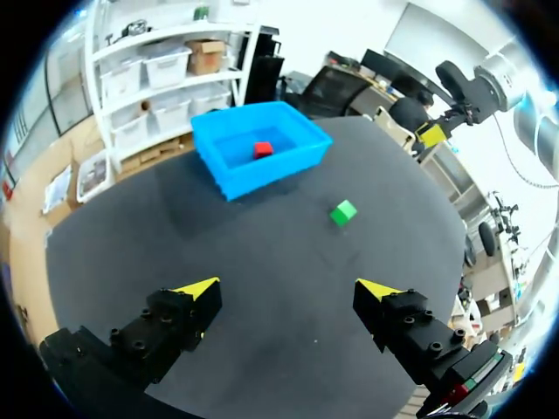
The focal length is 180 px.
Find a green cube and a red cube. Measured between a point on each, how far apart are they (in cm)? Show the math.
Green cube: pixel (344, 211), depth ≈ 30.2 cm
Red cube: pixel (263, 148), depth ≈ 32.5 cm
Gap across the image ≈ 18.3 cm
Depth gap = 32.5 − 30.2 = 2.3 cm
Total distance = √(gap across the image² + depth gap²) = √(18.3² + 2.3²) = 18.4 cm
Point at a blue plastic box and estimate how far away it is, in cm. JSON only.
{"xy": [225, 134], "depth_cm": 35.0}
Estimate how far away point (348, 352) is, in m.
0.203
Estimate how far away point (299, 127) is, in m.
0.377
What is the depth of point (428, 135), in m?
0.192
